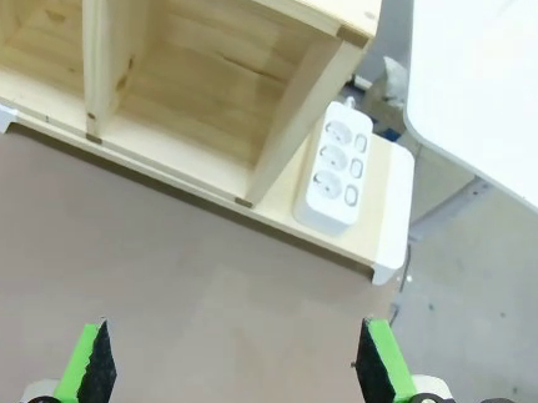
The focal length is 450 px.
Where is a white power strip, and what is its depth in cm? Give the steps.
Position in the image: (332, 180)
Edge pixels: (305, 161), (365, 176)
Size in the image = sqrt((365 - 305)**2 + (176 - 161)**2) = 62 px
Physical size ~ 7.7 cm
Distance = focal length * physical size / size in the image = 450 * 7.7 / 62 = 55.9 cm
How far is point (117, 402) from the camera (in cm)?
45.1
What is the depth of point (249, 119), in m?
0.56
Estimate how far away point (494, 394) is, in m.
1.52
